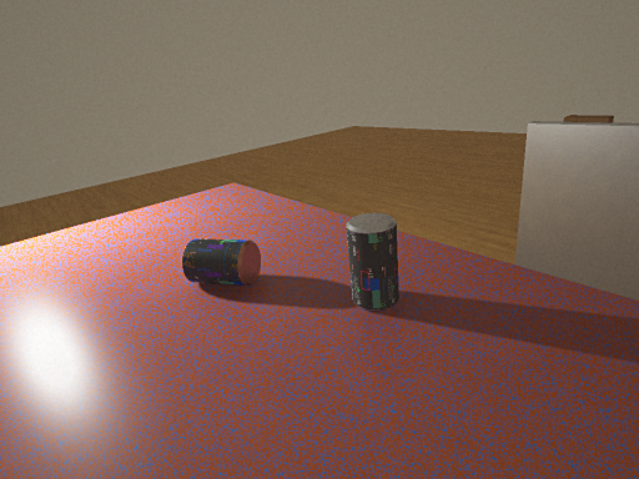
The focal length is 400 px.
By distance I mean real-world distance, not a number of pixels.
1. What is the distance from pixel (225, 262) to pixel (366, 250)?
9.2 inches
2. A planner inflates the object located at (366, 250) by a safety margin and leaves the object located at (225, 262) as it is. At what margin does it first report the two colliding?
6.7 inches
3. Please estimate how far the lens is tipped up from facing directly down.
67°
